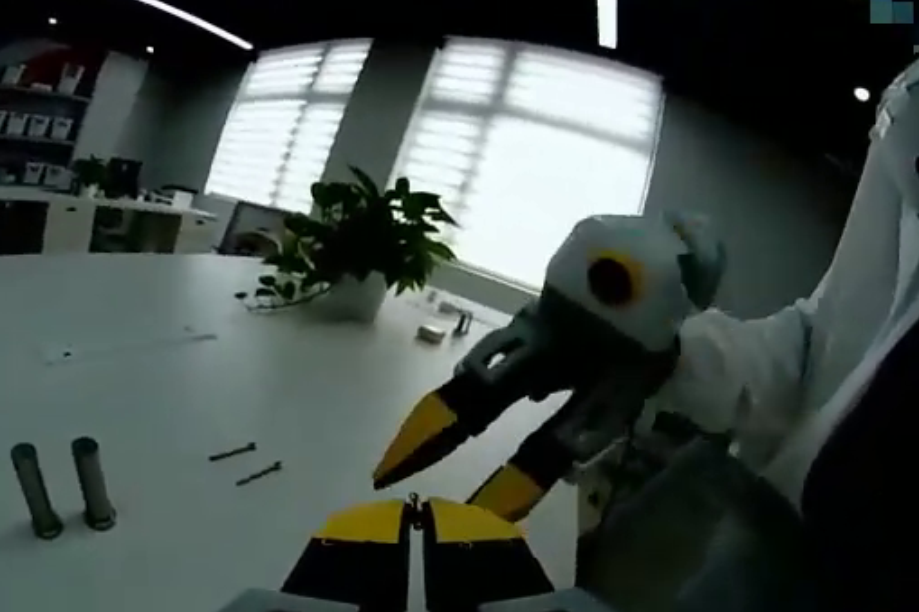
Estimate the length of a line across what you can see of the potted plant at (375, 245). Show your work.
Real size ≈ 40.0 cm
Opposite edges: (286, 234), (454, 256)
Size in the image = √((454 - 286)² + (256 - 234)²) = 169 px
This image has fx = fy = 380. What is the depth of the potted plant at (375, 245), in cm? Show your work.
Depth = focal length × real size / size in the image = 380 × 40.0 / 169 = 89.9 cm
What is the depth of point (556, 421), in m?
0.165
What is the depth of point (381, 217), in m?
0.890
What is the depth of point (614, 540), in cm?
29.1
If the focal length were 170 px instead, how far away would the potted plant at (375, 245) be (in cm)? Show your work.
Depth = focal length × real size / size in the image = 170 × 40.0 / 169 = 40.2 cm
